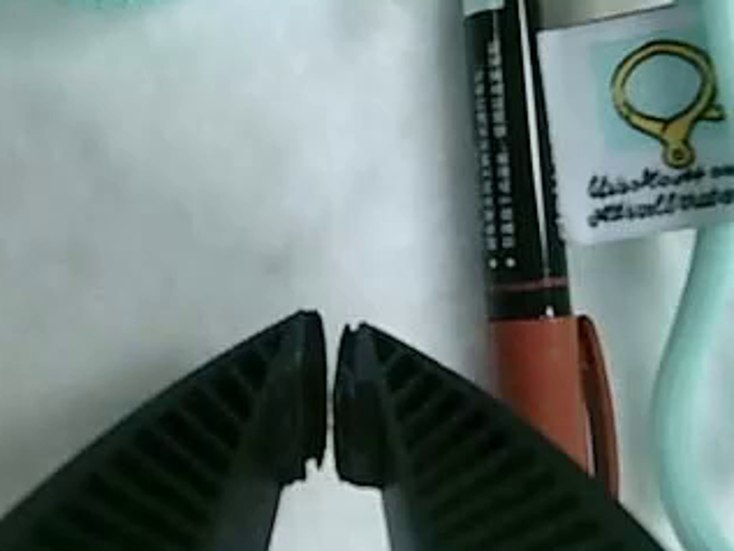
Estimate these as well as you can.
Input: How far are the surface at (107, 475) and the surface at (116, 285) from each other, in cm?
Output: roughly 5.9 cm
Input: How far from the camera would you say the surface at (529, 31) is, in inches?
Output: roughly 6.0 in
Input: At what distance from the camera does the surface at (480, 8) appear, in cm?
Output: roughly 15.5 cm
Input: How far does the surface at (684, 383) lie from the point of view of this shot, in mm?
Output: roughly 159 mm
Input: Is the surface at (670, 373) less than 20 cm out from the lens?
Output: yes
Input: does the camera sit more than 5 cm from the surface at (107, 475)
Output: yes
